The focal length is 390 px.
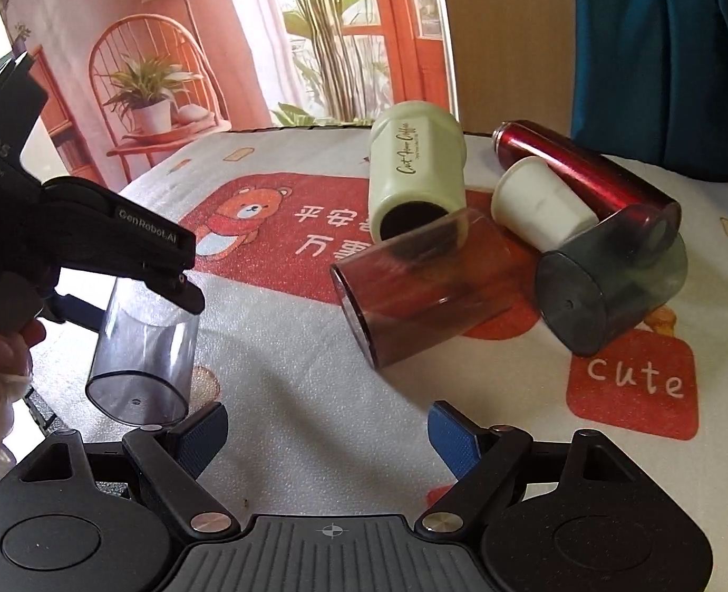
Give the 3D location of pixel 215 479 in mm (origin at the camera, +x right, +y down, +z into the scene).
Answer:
(-79, 99, 185)

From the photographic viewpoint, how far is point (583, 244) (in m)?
0.191

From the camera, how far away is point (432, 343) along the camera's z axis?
209mm

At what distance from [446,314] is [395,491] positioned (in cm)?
9.2

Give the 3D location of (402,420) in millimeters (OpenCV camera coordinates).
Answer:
(21, 64, 198)

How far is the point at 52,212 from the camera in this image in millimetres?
124

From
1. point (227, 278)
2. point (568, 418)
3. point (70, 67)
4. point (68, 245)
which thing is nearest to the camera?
point (68, 245)

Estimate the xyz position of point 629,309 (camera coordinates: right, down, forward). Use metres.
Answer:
(0.141, 0.005, 0.174)

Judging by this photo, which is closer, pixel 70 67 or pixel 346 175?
pixel 346 175

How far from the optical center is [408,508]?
16.3cm

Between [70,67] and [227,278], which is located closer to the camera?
[227,278]

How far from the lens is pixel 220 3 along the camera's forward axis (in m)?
0.566

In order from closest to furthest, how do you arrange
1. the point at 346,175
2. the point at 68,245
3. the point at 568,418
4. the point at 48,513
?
the point at 48,513 < the point at 68,245 < the point at 568,418 < the point at 346,175

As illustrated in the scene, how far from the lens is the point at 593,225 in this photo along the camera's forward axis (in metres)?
0.228

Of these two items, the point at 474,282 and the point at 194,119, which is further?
the point at 194,119

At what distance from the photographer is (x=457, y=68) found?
579 mm

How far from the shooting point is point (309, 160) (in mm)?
455

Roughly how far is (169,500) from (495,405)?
0.173 meters

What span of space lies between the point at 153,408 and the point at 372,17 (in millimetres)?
667

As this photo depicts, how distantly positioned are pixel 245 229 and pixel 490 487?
0.337m

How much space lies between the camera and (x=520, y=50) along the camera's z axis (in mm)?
440

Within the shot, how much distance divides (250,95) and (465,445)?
813 millimetres

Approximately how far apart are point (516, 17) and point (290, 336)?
0.504 meters
